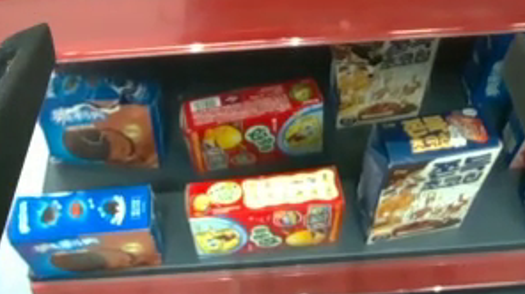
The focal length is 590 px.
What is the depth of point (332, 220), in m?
0.583
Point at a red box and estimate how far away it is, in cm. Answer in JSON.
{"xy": [250, 126], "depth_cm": 59.6}
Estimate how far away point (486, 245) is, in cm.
59.0
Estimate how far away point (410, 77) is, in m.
0.636
